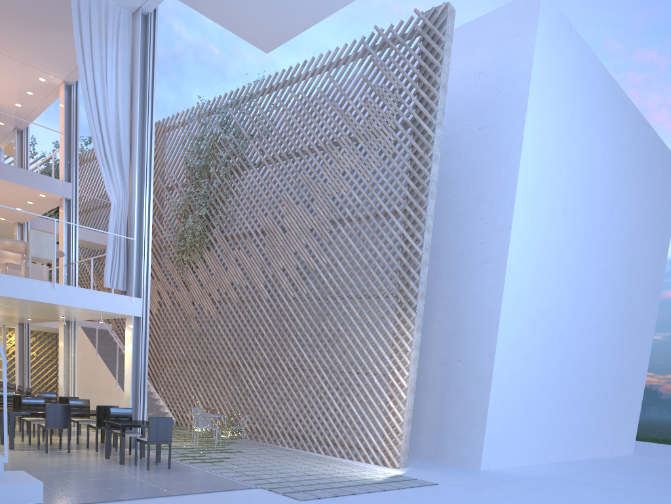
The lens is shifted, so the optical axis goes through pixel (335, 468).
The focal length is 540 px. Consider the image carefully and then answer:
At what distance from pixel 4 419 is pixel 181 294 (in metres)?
4.78

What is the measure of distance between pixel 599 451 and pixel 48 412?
290 inches

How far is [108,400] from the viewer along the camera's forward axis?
7.71 m

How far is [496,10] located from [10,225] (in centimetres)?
662

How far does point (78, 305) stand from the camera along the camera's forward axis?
15.0ft

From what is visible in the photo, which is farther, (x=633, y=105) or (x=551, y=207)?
(x=633, y=105)

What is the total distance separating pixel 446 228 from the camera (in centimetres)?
596

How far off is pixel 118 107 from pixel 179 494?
3565 millimetres

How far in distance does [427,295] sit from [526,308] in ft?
3.60

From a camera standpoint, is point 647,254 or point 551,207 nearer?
point 551,207

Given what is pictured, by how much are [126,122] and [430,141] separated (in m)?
2.70

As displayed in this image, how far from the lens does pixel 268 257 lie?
20.5 ft

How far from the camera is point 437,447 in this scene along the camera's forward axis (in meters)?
6.19

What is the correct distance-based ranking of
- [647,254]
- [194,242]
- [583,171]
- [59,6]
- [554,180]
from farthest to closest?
[647,254], [194,242], [583,171], [554,180], [59,6]

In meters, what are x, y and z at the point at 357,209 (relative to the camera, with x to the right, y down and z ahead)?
(0.22, -2.61, 5.42)

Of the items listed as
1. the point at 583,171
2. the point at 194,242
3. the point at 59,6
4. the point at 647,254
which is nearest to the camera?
the point at 59,6

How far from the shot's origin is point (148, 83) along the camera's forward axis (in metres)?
4.65

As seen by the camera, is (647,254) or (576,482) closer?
(576,482)

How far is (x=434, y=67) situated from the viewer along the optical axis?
15.9 ft

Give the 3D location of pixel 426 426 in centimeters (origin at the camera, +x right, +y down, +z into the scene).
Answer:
(107, -50, 629)

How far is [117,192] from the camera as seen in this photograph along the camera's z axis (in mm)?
4737

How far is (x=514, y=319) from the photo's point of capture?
5760 millimetres

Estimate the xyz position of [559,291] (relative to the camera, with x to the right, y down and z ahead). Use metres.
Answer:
(2.64, -2.09, 6.36)
